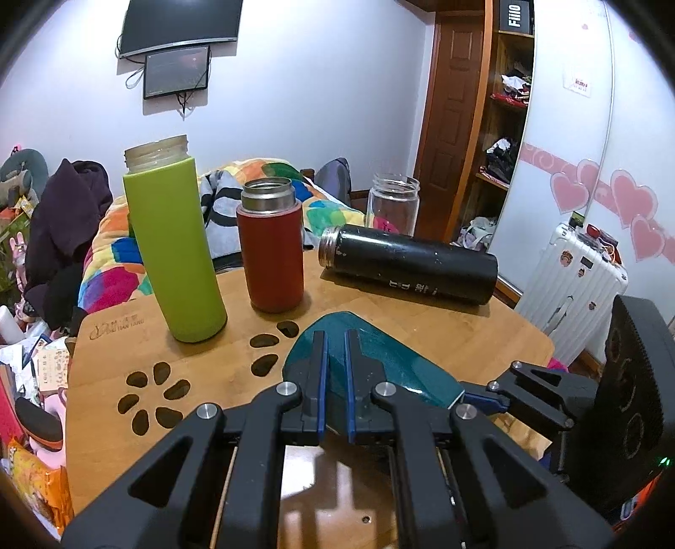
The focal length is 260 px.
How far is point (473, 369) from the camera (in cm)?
21.0
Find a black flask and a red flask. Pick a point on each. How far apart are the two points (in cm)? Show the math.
Black flask: pixel (409, 263), depth ≈ 27.5 cm
Red flask: pixel (271, 250), depth ≈ 22.2 cm
Difference across the image ≈ 13.5 cm
Depth difference = 27.5 − 22.2 = 5.3 cm
Straight-line distance = √(difference across the image² + depth difference²) = √(13.5² + 5.3²) = 14.5 cm
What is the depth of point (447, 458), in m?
0.060
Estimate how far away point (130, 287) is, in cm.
40.3
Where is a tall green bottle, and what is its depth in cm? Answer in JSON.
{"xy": [176, 254], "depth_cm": 17.4}
